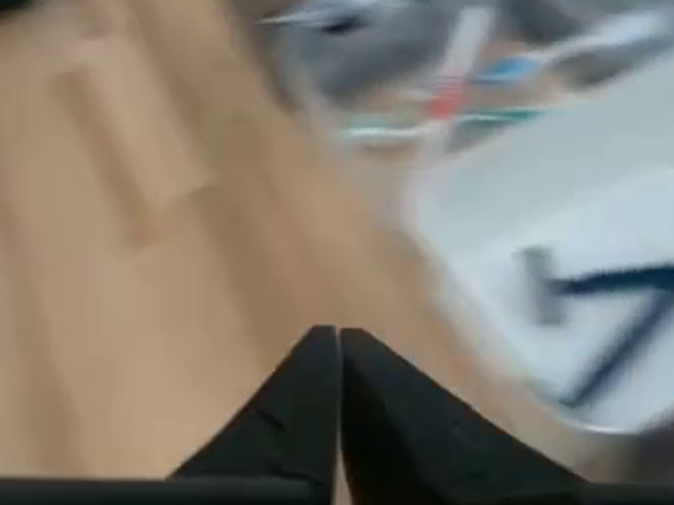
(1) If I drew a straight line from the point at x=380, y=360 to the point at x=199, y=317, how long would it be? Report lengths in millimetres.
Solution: 289
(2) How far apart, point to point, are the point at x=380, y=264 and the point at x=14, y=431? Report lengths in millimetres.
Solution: 225
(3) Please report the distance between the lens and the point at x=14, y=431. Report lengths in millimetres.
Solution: 337
